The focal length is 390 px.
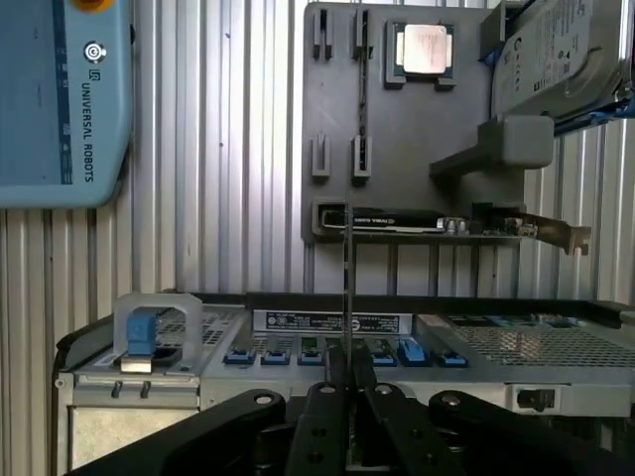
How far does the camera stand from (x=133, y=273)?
359 mm

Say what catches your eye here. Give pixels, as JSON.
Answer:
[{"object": "ram", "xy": [346, 298]}]

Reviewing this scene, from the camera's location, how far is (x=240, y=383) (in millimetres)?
195

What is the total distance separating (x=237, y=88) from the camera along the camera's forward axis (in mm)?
357

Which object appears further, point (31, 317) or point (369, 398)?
point (31, 317)

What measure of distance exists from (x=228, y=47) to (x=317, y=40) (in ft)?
0.269

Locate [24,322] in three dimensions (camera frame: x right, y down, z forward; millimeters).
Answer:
(-269, 74, 355)

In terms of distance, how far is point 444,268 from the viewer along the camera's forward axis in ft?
1.224

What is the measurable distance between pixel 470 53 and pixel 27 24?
0.376 meters

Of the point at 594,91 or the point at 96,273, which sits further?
the point at 96,273

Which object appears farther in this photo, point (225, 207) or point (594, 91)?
point (225, 207)

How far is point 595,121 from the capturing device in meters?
0.236

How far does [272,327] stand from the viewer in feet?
1.150

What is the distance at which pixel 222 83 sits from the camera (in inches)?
14.02

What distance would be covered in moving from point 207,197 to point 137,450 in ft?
0.987

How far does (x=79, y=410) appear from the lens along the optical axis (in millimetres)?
194

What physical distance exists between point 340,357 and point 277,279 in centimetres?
23.1

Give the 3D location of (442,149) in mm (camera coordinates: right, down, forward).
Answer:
(115, -85, 356)
